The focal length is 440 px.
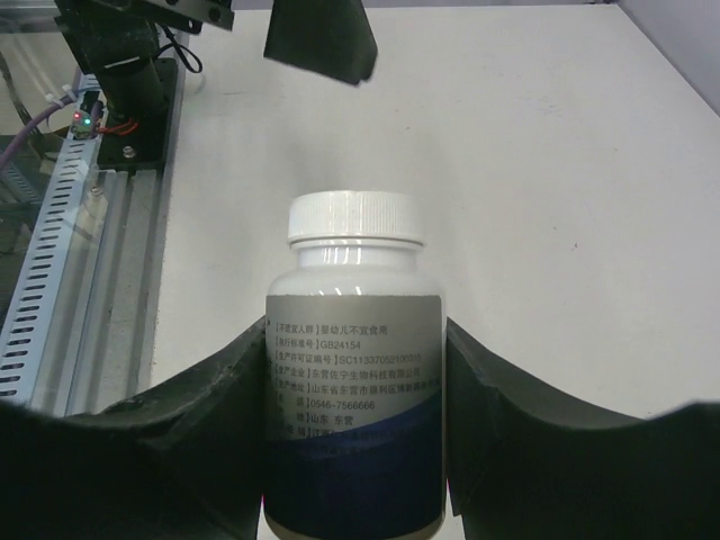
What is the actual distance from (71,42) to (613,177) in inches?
23.26

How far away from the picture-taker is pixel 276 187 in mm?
468

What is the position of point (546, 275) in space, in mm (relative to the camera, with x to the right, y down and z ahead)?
(180, 2, 426)

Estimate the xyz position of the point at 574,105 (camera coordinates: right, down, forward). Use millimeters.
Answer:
(283, -224, 579)

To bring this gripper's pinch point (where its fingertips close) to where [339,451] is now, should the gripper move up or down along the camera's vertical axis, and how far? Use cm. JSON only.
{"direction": "down", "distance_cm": 2.2}

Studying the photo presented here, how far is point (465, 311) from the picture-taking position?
0.399m

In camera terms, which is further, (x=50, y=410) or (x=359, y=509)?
(x=50, y=410)

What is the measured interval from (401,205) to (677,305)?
1.397 feet

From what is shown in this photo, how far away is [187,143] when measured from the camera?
1.634ft

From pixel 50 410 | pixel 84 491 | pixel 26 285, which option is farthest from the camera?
pixel 26 285

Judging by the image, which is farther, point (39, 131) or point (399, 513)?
point (39, 131)

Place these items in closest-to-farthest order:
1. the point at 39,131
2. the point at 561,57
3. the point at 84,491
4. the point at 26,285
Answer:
the point at 84,491, the point at 26,285, the point at 39,131, the point at 561,57

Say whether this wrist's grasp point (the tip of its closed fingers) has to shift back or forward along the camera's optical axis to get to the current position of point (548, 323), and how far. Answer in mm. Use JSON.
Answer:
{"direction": "forward", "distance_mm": 248}

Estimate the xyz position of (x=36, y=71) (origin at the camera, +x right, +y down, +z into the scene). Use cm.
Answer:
(-46.0, -28.5, 61.3)

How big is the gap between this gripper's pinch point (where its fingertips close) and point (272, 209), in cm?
32.5

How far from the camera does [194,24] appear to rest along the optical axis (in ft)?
0.674

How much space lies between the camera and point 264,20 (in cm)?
65.1

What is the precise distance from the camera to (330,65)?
17.8 cm

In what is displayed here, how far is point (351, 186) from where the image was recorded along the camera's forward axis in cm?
47.5

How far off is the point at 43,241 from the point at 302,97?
0.331 meters

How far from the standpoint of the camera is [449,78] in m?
0.596

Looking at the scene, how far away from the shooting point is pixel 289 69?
23.11 inches

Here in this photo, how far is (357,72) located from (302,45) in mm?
37

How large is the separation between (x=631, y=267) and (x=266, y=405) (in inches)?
17.36

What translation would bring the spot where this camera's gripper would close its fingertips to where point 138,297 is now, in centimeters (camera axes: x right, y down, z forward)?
(-19.9, 0.4, 24.1)

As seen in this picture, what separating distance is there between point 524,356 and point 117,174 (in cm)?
45.3

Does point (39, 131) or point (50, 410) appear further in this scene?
point (39, 131)
